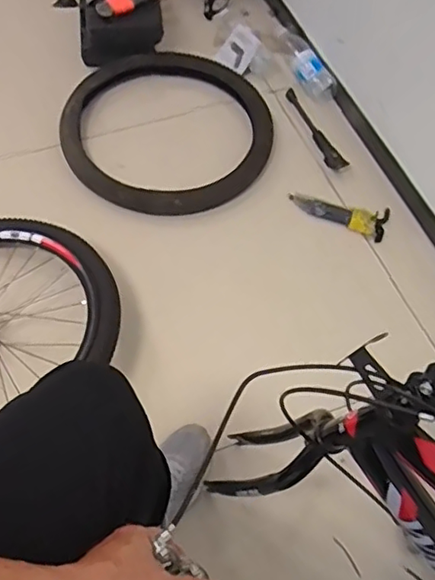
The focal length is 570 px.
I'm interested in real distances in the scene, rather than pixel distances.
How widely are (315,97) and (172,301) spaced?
60.6 cm

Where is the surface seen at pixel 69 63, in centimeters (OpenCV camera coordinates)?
(-56.9, -86.3, 221.6)

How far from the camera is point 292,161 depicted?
1304 millimetres

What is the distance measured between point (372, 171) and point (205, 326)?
499 mm

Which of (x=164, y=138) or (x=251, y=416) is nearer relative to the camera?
(x=251, y=416)

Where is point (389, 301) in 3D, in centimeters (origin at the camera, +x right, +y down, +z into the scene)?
(34.0, 2.6, 117.9)

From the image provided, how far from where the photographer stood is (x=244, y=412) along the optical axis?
3.202 feet

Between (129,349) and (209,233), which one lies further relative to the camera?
(209,233)

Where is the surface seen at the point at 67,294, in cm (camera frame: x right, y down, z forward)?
(-28.1, 0.9, 104.7)

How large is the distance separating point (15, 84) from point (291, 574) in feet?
7.08

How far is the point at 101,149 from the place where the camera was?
130.2cm

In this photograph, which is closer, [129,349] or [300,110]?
[129,349]

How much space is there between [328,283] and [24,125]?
1.83 meters

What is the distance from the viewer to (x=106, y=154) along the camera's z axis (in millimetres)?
1294

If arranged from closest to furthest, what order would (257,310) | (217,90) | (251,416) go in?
(251,416)
(257,310)
(217,90)

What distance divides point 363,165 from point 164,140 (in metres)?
0.44

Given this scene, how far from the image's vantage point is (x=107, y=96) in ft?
4.48

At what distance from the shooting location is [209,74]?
1.41m

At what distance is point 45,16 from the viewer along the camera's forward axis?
2002 mm

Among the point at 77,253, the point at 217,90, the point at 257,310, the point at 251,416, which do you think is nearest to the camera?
the point at 251,416

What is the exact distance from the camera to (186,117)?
52.58 inches

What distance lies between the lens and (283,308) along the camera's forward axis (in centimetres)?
123.0

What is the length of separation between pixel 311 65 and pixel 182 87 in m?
0.30
